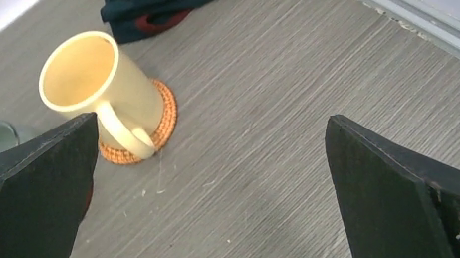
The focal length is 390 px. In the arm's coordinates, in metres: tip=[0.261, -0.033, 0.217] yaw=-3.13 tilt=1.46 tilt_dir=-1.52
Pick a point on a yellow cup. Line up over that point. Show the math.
Yellow cup: pixel (87, 76)
Spot straight below the gripper: (298, 232)
Offset right in the image ≈ -0.177 m
Offset up in the image ≈ 0.142 m
Image right, in the arm's axes = (cos(yaw), sin(yaw)) = (cos(-3.13), sin(-3.13)) = (-1.000, -0.012)
Image up, in the arm's axes = (-sin(yaw), cos(yaw)) = (0.012, -1.000)
Move = offset right · image right + offset up · image up = -0.177 · (-1.000, -0.012) + 0.142 · (0.012, -1.000) = (0.179, -0.140) m
Target = tip + move = (0.261, -0.033) + (0.179, -0.140) = (0.440, -0.173) m
Length of the move = √(0.179² + (-0.140)²) = 0.227 m
Lined up before the move (within 0.02 m)? 0.227 ≥ 0.02, so no
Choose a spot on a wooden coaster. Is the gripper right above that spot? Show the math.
Wooden coaster: pixel (115, 155)
Spot straight below the gripper: (298, 232)
Offset right in the image ≈ -0.174 m
Offset up in the image ≈ 0.084 m
Image right, in the arm's axes = (cos(yaw), sin(yaw)) = (cos(-3.13), sin(-3.13)) = (-1.000, -0.012)
Image up, in the arm's axes = (-sin(yaw), cos(yaw)) = (0.012, -1.000)
Move = offset right · image right + offset up · image up = -0.174 · (-1.000, -0.012) + 0.084 · (0.012, -1.000) = (0.175, -0.082) m
Target = tip + move = (0.261, -0.033) + (0.175, -0.082) = (0.436, -0.115) m
Length of the move = √(0.175² + (-0.082)²) = 0.193 m
Lined up (within 0.02 m)? 0.193 ≥ 0.02, so no
